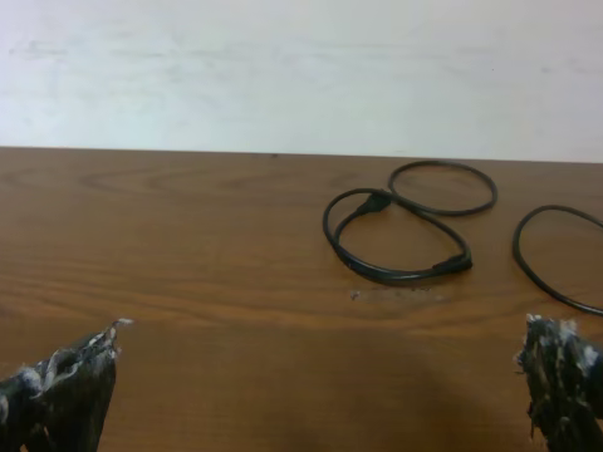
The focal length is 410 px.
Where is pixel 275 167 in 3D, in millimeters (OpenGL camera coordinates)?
(-36, 82, -572)

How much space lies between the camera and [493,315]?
0.338 m

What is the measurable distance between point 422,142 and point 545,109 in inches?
6.78

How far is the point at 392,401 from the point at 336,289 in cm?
11.5

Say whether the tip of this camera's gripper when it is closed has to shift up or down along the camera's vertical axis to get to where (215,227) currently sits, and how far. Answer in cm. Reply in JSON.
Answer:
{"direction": "up", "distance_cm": 3.2}

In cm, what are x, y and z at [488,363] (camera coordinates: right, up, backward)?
(13.8, -10.1, -29.7)

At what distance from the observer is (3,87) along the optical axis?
1.947 feet

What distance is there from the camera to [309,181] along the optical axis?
54.1 centimetres

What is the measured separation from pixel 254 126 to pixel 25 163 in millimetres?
321

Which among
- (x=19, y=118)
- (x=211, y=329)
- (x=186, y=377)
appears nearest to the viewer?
(x=186, y=377)

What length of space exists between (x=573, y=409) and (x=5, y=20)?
2.367ft

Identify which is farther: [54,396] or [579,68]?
[579,68]

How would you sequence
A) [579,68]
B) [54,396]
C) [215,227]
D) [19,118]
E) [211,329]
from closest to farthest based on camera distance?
[54,396] < [211,329] < [215,227] < [579,68] < [19,118]

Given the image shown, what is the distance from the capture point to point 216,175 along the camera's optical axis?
54.9cm

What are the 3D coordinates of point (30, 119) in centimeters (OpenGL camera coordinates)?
(-40.9, 16.1, -61.6)

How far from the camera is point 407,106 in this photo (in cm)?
57.0

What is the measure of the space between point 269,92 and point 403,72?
186 mm

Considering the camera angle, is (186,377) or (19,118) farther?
(19,118)

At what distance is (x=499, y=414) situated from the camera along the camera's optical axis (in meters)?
0.262

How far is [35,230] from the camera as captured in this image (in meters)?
0.430

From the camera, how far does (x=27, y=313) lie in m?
0.330

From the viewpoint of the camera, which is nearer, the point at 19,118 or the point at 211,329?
the point at 211,329

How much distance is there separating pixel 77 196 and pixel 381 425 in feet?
1.405

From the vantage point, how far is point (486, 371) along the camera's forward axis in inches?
11.48

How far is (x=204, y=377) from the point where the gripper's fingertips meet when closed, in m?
0.212

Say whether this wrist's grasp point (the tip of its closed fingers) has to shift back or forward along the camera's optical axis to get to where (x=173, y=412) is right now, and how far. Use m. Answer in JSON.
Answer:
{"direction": "forward", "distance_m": 0.165}

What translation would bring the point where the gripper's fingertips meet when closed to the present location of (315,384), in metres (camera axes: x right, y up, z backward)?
(0.009, -0.075, -0.185)
